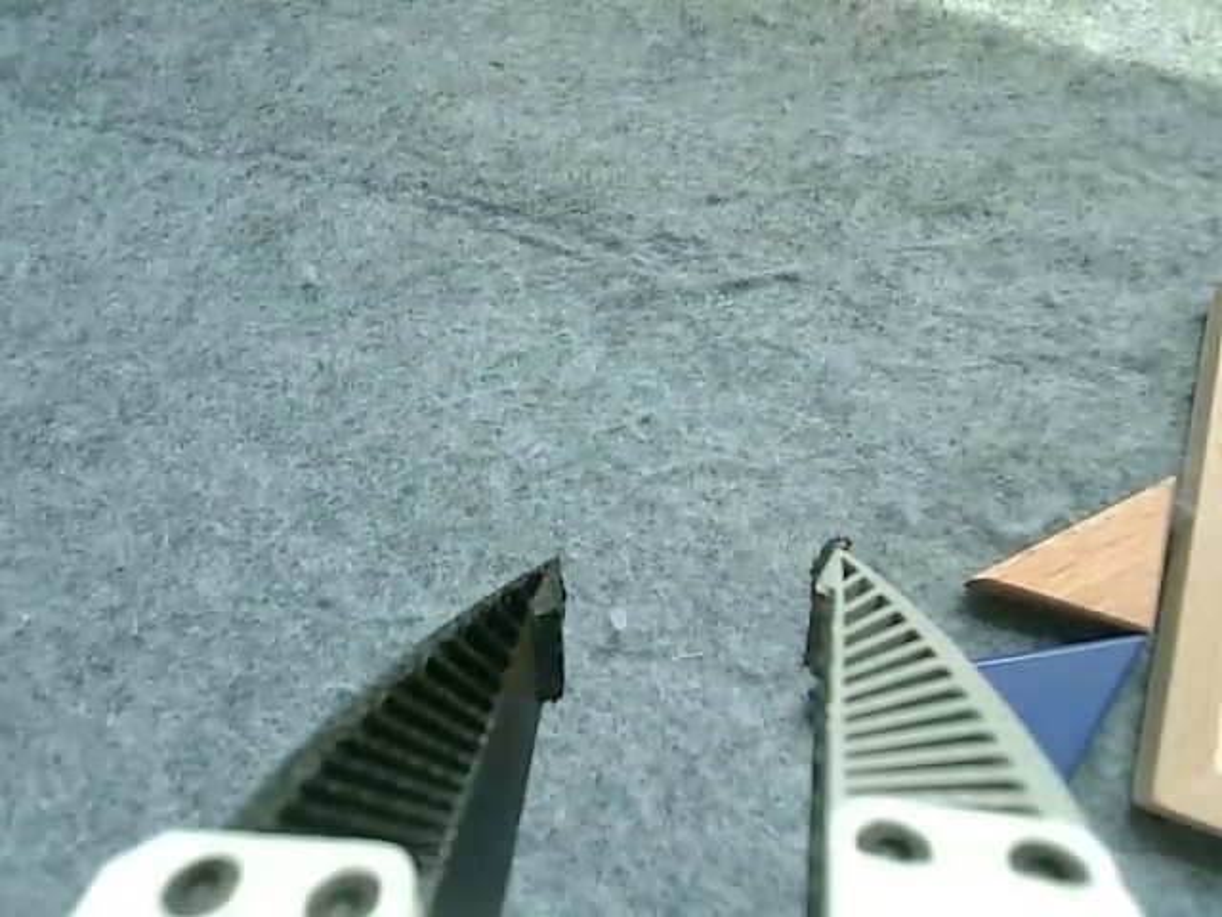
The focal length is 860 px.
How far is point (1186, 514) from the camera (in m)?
0.180
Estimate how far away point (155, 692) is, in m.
0.192
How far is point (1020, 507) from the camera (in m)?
0.189
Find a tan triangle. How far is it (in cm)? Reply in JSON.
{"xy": [1089, 562], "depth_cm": 17.5}
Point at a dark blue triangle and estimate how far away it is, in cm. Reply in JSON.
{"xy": [1060, 690], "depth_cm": 16.7}
